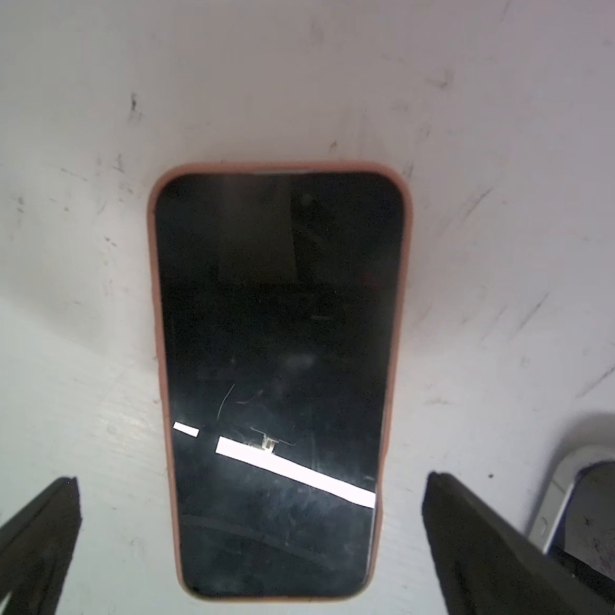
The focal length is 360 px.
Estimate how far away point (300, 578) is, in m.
0.135
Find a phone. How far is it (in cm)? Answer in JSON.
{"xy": [280, 244], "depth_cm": 10.2}
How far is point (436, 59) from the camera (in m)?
0.099
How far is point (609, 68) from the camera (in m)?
0.100
